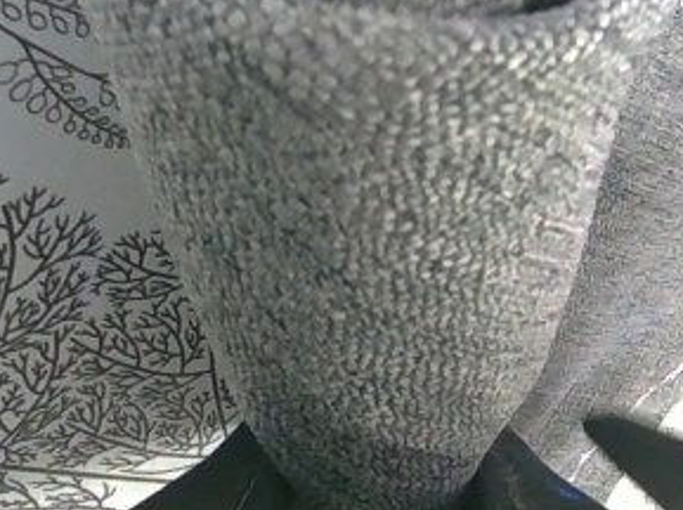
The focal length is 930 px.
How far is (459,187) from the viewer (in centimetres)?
7.0

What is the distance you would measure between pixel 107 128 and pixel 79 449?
0.052 meters

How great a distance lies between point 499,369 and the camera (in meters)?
0.095

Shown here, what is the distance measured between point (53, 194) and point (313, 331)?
3.5cm

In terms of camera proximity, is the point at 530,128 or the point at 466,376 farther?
the point at 466,376

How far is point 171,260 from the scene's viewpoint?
0.116 m

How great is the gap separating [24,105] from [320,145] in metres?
0.039

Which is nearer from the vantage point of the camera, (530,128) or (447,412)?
(530,128)

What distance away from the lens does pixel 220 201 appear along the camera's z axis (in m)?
0.074

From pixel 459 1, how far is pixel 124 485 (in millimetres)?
99

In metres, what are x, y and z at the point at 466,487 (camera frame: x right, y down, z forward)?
(0.016, 0.029, 0.113)

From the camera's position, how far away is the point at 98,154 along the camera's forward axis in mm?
100

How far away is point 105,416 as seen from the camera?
0.423 feet

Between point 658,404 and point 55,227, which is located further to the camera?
point 658,404

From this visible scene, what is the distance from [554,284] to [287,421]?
0.032 m

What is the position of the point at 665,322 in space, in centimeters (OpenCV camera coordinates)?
(7.7, 1.6, 21.6)

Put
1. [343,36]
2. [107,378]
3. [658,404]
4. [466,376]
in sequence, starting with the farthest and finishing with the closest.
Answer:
[658,404], [107,378], [466,376], [343,36]

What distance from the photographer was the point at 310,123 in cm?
6.4

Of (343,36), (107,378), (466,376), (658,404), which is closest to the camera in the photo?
(343,36)

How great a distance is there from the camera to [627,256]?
0.594ft

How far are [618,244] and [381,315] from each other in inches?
4.23

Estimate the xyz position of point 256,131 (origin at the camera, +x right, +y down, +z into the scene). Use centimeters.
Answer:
(-0.6, -0.9, 6.6)

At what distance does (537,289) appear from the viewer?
8.7 cm
